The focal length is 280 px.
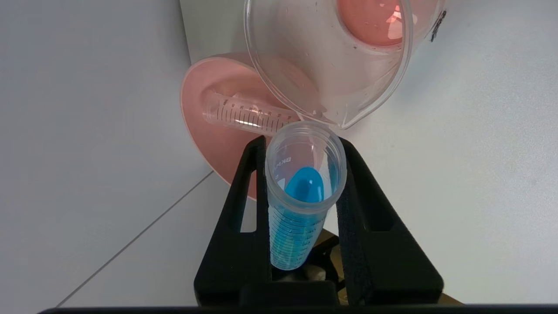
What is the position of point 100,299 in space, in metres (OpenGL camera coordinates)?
(-0.232, -0.191, -0.366)

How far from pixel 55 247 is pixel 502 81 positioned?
0.42m

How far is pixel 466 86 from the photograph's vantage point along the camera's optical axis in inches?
7.79

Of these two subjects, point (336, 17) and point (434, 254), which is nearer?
point (336, 17)

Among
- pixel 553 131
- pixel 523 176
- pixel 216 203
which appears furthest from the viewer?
pixel 216 203

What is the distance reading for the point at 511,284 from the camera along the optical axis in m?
0.27

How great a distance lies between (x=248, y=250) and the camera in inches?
2.93

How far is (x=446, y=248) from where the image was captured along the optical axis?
291mm

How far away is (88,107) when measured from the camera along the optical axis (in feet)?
0.86

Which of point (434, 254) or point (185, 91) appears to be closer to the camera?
point (185, 91)

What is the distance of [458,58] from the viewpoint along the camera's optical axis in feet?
0.63

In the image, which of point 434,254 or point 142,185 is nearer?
point 434,254

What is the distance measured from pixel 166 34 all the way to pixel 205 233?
0.37m

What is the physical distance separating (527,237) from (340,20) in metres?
0.24

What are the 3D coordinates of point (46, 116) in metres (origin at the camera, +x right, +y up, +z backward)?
(-0.193, 0.032, -0.234)

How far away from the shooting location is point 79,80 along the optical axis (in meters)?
0.25

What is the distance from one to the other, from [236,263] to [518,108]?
217 mm

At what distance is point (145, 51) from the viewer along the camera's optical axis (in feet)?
0.95

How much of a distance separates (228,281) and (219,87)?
0.24 meters

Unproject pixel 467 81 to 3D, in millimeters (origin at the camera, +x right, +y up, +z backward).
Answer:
(135, 51, -196)

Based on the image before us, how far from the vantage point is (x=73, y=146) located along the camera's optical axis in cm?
26.3

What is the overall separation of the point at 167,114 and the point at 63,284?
0.22 m

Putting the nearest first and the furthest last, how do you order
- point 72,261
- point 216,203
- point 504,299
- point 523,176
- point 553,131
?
point 553,131 < point 523,176 < point 504,299 < point 72,261 < point 216,203
